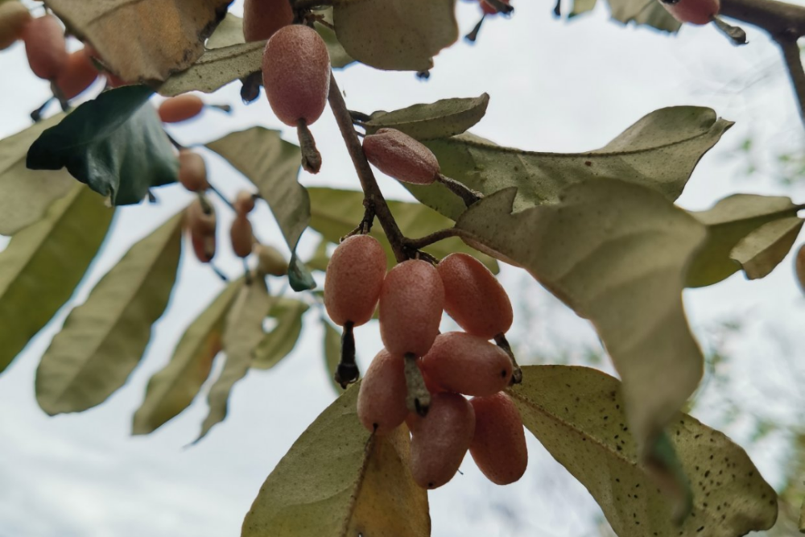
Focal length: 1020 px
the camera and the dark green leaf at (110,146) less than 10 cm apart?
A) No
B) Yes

A)

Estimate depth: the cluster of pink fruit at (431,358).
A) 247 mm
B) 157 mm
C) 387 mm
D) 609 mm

B)

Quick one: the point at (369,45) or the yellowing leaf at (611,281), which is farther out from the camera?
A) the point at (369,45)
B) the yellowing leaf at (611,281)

A)

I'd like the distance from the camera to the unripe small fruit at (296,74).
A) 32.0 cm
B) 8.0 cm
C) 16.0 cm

C)

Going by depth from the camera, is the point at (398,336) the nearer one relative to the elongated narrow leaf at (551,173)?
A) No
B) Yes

B)

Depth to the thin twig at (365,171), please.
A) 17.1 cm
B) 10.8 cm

A)

